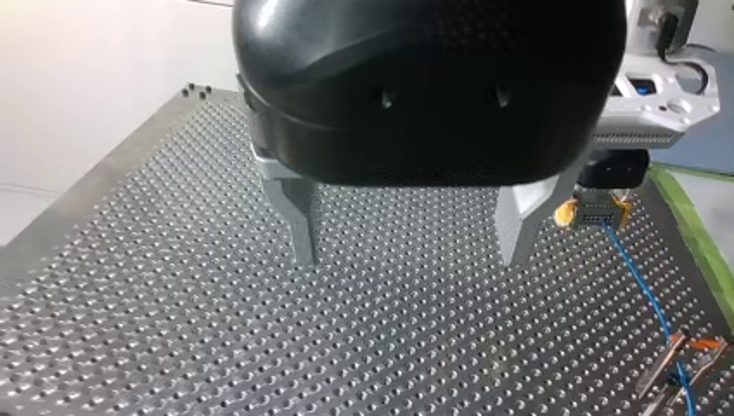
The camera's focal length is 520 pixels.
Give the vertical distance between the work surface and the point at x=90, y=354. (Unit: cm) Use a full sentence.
Measured up from the work surface, the point at x=90, y=354 is at 0.0 cm.
